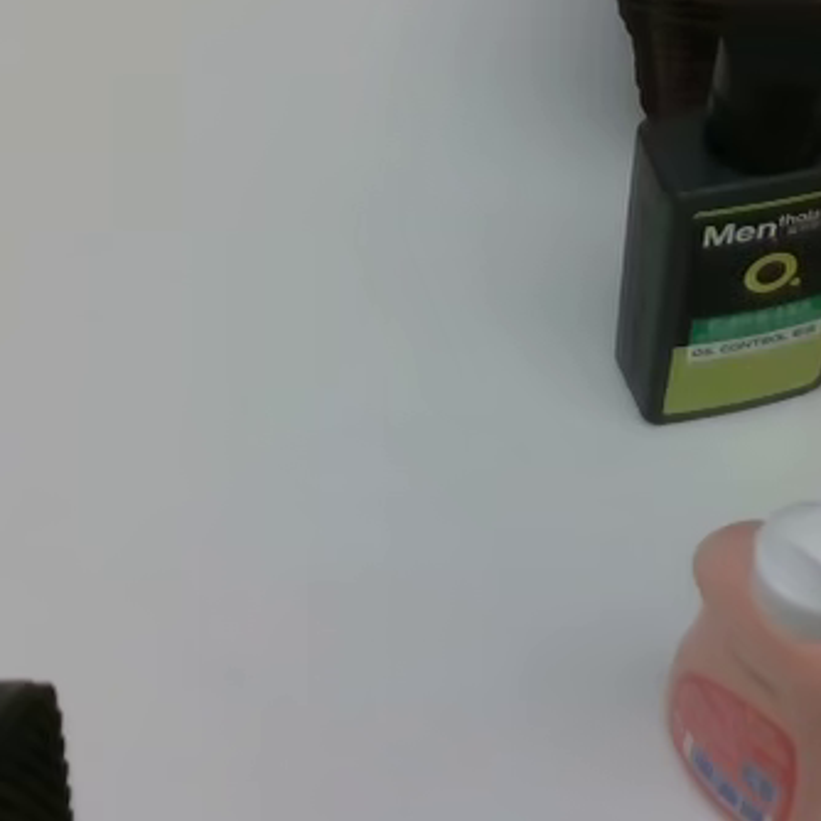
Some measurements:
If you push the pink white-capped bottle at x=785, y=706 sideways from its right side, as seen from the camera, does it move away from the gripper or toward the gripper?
Toward the gripper.
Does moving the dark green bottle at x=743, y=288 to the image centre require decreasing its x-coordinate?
Yes.
